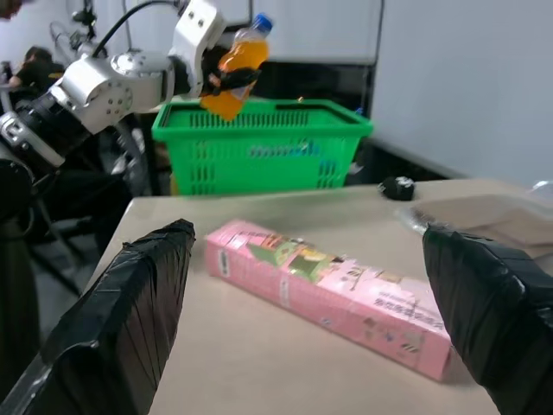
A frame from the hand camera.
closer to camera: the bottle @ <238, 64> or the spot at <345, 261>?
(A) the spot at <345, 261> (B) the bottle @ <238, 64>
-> (A)
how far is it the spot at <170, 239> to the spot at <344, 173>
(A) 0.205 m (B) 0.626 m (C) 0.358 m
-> (B)
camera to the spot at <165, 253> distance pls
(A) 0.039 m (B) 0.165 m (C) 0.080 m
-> (C)
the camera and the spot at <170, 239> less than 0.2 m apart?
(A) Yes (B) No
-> (A)
